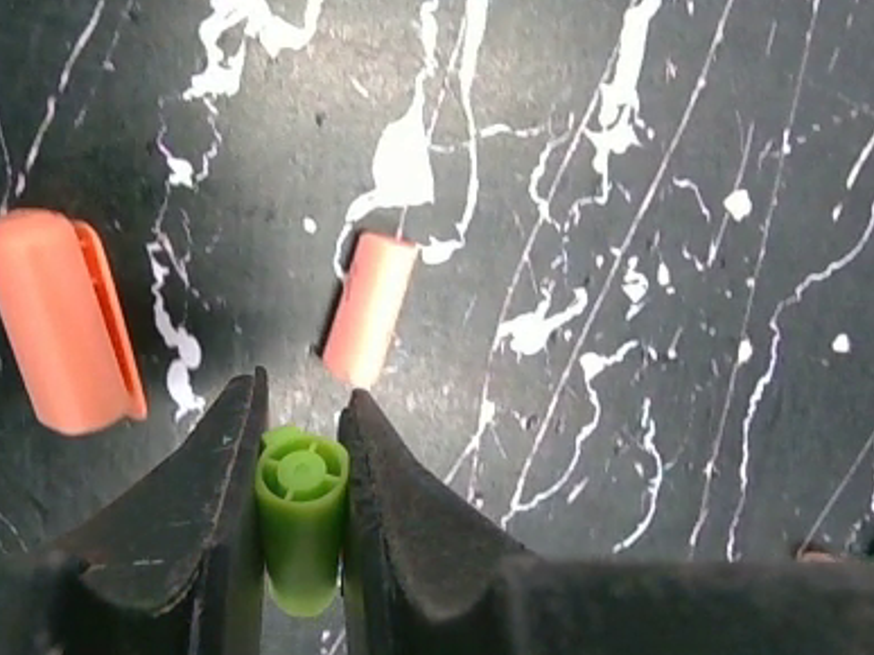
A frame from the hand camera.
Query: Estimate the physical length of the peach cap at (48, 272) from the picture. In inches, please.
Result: That's around 1.6 inches.
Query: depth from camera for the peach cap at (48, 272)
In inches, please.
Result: Estimated at 6.1 inches.
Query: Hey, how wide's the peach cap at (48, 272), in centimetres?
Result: The peach cap at (48, 272): about 2.0 centimetres.
